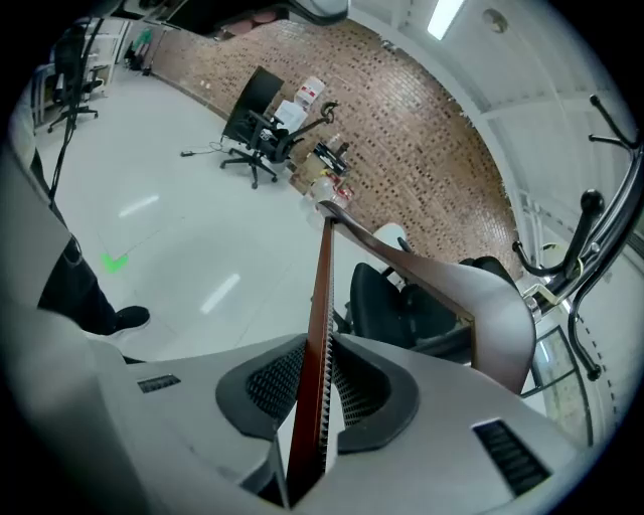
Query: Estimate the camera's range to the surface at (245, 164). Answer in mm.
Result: 2663 millimetres
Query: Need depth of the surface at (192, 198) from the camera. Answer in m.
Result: 1.642 metres
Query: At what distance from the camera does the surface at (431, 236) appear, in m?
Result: 3.571 metres
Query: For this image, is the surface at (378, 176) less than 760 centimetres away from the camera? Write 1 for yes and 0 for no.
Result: 1
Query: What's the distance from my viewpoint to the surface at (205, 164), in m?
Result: 2.040 metres
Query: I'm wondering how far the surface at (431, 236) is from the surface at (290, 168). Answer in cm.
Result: 415.8 centimetres
